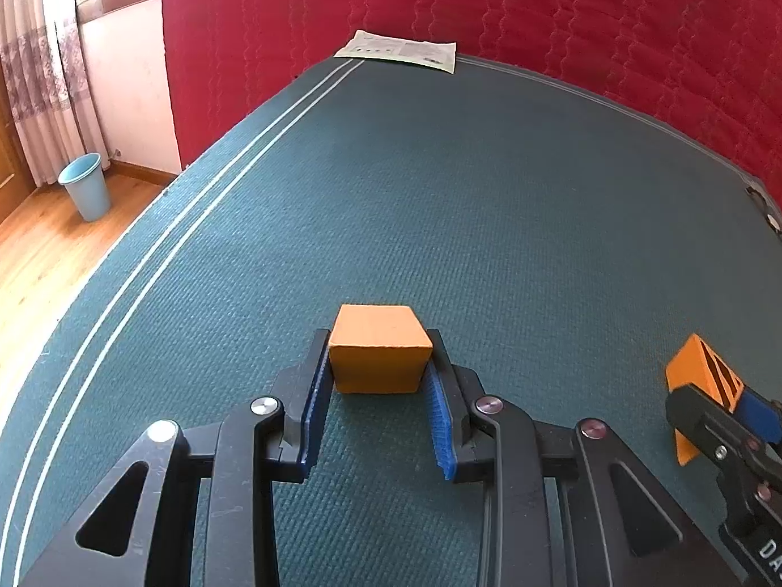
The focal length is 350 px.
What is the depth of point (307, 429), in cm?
7.5
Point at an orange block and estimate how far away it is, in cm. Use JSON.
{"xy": [379, 347], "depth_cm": 10.1}
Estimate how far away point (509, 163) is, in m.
0.243
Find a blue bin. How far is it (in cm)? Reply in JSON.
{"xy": [84, 178], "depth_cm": 100.5}
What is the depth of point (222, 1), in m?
0.459
